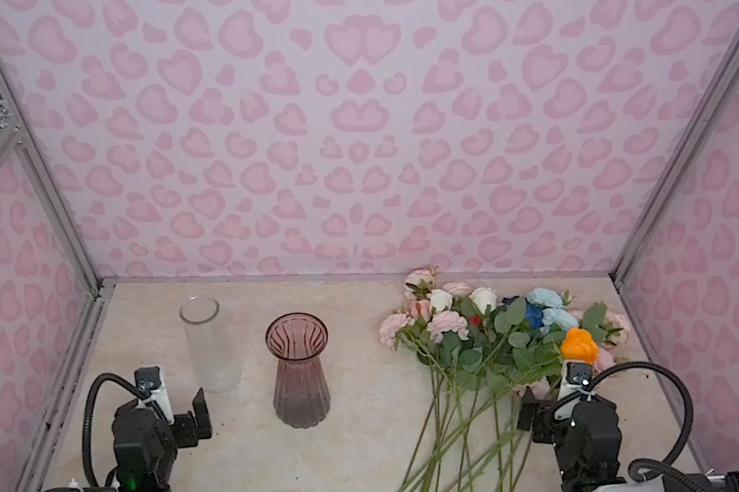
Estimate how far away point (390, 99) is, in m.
0.96
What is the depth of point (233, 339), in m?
1.13
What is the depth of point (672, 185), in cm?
105.3
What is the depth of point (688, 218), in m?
1.05
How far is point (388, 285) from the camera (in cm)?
122.6
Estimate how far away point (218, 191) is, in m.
1.10
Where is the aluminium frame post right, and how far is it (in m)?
(668, 191), 1.066 m
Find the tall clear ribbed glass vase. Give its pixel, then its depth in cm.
(199, 309), 92.1 cm
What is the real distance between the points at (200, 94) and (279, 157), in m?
0.18
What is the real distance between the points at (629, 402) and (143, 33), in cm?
105.9
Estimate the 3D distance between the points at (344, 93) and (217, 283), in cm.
50.0
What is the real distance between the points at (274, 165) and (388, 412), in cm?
51.5
